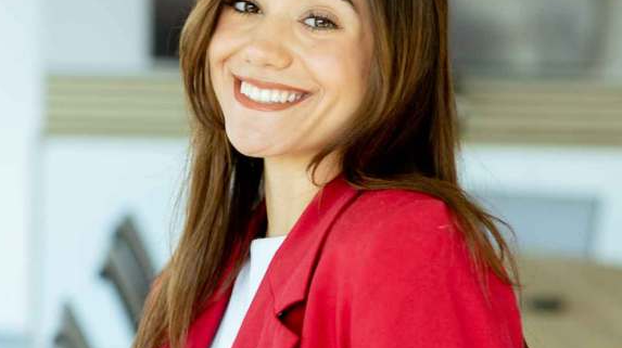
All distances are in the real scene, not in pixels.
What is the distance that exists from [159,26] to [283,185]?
5484mm

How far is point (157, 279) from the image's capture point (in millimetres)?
1781

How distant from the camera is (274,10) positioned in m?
1.50

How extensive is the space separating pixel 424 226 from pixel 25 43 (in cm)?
595

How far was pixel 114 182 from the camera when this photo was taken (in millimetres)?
6322

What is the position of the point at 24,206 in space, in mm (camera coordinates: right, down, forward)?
(-1391, 158, 7072)

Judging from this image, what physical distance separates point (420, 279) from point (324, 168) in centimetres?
29

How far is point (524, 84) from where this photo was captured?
6.91 metres

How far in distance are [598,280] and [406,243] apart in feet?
11.8

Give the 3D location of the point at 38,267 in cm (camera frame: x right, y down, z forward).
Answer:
(-118, 41, 633)

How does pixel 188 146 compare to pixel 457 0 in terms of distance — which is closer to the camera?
pixel 188 146

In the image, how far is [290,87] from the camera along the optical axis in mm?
1488

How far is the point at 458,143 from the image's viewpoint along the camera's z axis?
1512 mm

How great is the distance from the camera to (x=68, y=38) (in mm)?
6987

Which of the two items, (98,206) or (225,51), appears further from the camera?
(98,206)

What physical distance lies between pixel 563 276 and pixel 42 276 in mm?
2498

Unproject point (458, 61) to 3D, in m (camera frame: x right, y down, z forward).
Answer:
(0.68, -0.52, 6.85)

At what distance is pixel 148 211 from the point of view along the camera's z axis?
20.3ft

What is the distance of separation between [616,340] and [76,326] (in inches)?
59.5

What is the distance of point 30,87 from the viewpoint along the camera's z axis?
703 cm

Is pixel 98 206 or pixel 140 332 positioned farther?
pixel 98 206
